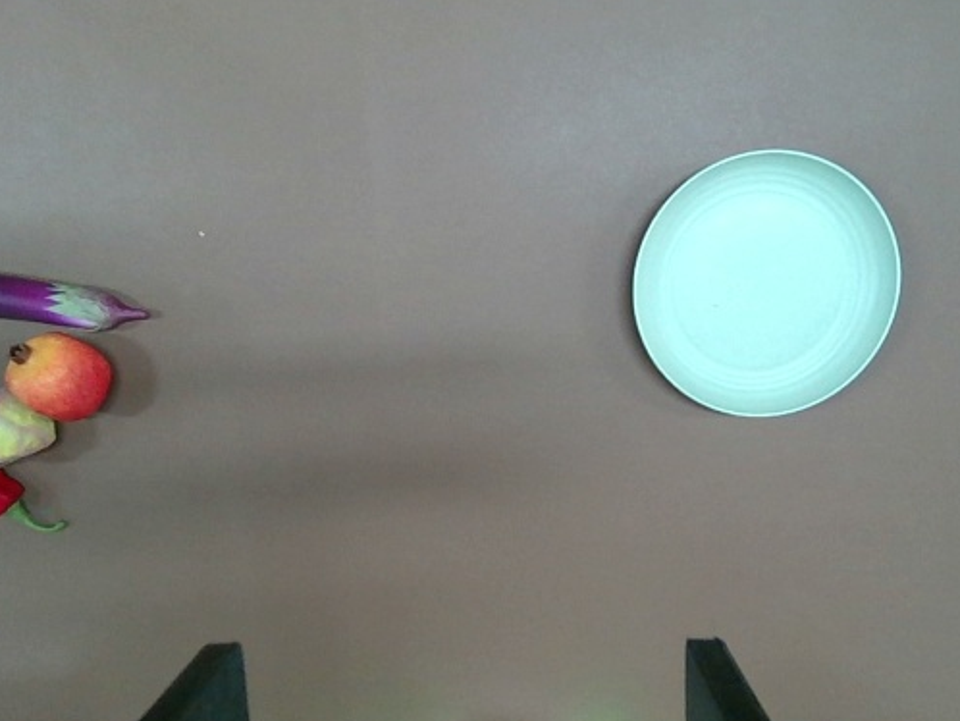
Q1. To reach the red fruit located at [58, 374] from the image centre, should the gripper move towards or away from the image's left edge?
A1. towards

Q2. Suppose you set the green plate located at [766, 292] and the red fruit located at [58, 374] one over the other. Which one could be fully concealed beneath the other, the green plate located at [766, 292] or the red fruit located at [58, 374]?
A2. the red fruit

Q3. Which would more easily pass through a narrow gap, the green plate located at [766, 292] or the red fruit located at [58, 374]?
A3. the red fruit

